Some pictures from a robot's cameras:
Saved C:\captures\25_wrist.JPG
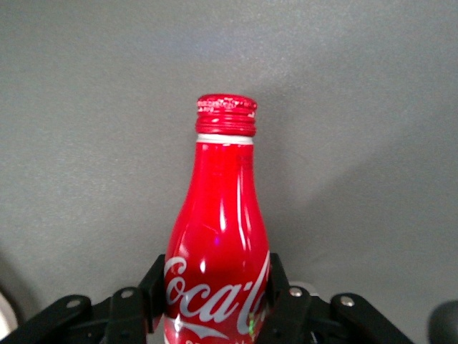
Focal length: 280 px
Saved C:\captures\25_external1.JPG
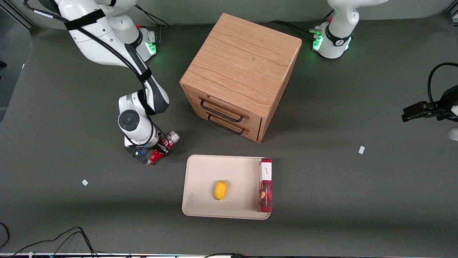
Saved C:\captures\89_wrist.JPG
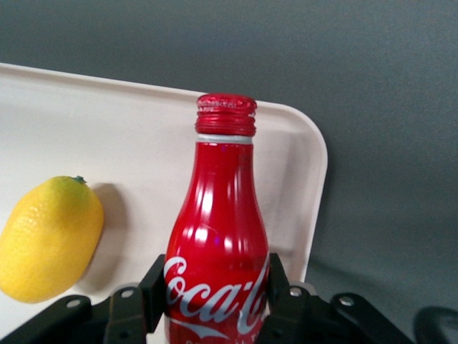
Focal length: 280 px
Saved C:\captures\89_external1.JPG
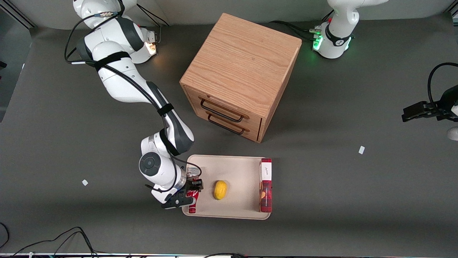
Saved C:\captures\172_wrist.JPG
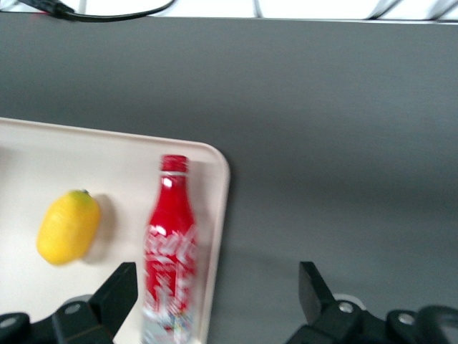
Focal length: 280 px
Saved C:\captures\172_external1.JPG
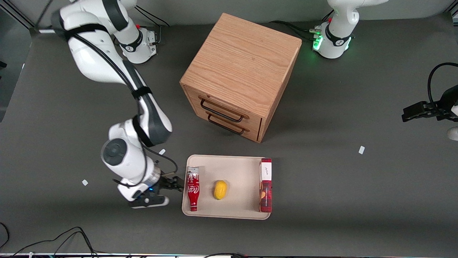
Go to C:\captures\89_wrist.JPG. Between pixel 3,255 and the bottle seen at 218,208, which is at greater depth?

Pixel 3,255

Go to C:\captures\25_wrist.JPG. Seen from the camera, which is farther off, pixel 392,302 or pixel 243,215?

Pixel 392,302

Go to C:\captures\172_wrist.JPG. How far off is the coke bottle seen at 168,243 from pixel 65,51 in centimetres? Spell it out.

Twenty-eight centimetres

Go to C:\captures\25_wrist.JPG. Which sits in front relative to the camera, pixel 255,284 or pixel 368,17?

Pixel 255,284

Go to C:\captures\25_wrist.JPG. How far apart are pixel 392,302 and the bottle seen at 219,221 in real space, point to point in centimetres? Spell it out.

Thirteen centimetres

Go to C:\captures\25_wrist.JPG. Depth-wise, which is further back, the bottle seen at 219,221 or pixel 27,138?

Pixel 27,138

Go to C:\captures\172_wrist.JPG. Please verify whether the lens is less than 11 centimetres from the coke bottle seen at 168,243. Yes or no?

No

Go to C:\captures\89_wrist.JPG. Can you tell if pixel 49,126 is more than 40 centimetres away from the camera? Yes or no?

No

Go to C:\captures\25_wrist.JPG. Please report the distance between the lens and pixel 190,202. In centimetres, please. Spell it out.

Eleven centimetres

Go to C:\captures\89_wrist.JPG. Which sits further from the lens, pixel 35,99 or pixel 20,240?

Pixel 35,99

